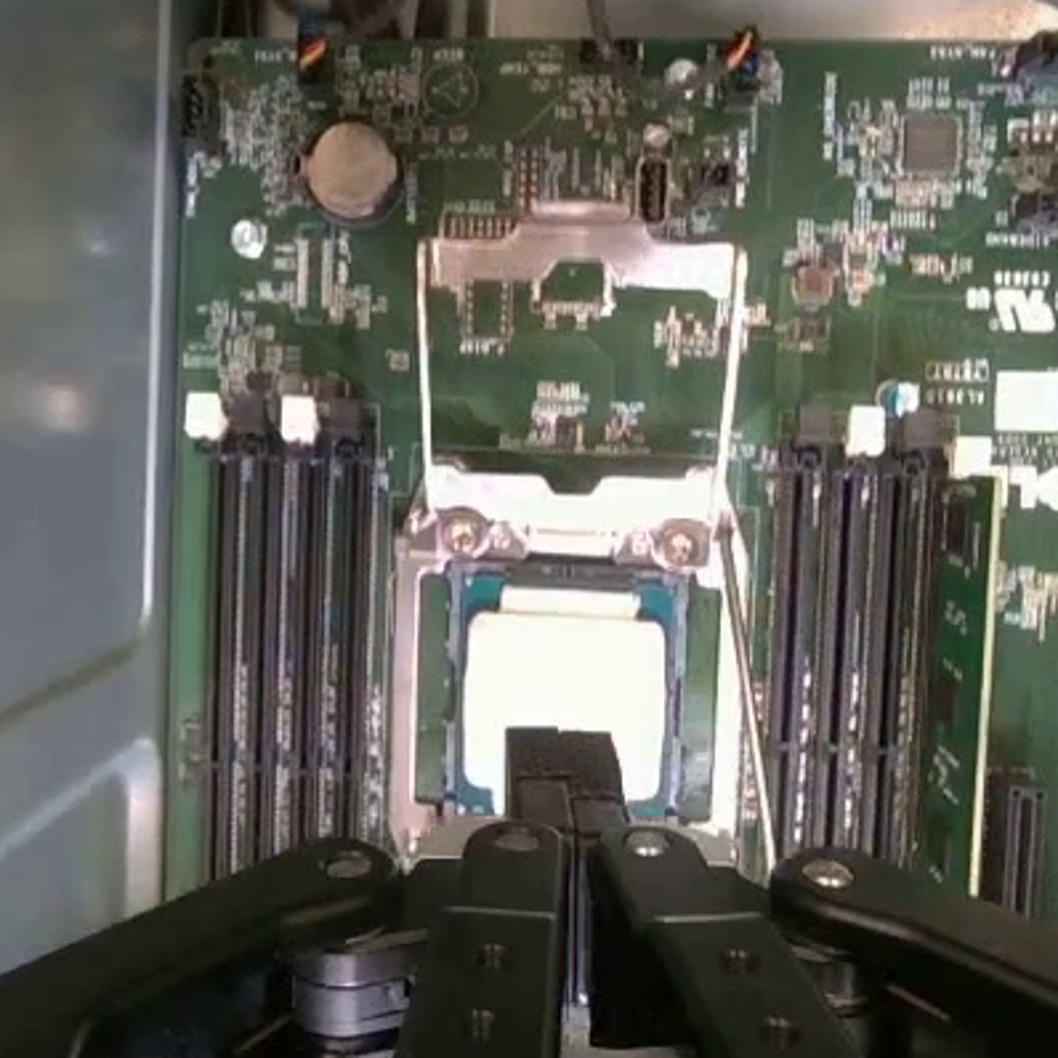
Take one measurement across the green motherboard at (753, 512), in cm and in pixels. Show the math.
Actual size ≈ 17.4 cm
Opposite edges: (746, 858), (764, 45)
Size in pixels = √((764 - 746)² + (858 - 45)²) = 813 px
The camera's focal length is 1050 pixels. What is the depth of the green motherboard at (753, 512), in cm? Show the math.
Distance from the camera = focal length · actual size / size in pixels = 1050 · 17.4 / 813 = 22.5 cm
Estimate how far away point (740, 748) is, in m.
0.23
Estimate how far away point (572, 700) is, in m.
0.22
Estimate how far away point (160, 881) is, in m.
0.24
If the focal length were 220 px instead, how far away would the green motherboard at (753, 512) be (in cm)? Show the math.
Distance from the camera = focal length · actual size / size in pixels = 220 · 17.4 / 813 = 4.7 cm
